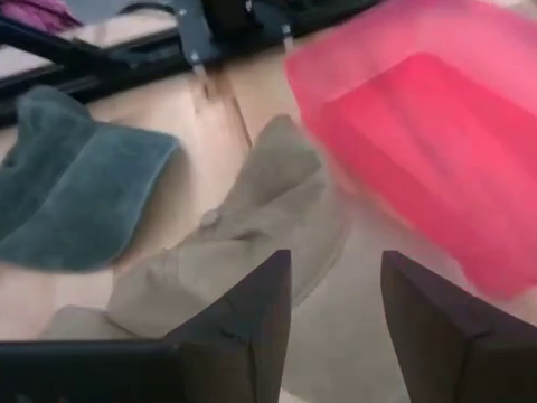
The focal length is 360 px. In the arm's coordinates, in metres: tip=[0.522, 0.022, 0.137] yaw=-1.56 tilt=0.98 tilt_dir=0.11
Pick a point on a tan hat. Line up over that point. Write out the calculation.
Tan hat: pixel (231, 252)
Spot straight below the gripper: (355, 363)
Error right in the picture ≈ -0.075 m
Error up in the picture ≈ 0.063 m
Picture right, in the arm's axes = (cos(yaw), sin(yaw)) = (cos(-1.56), sin(-1.56)) = (0.011, -1.000)
Picture up, in the arm's axes = (-sin(yaw), cos(yaw)) = (1.000, 0.011)
Move = error right × picture right + error up × picture up = -0.075 × (0.011, -1.000) + 0.063 × (1.000, 0.011) = (0.062, 0.076) m
New position = tip + move = (0.522, 0.022) + (0.062, 0.076) = (0.584, 0.098) m
Distance to move = √(0.062² + 0.076²) = 0.098 m
Lined up before moving (within 0.02 m)? 0.098 ≥ 0.02, so no
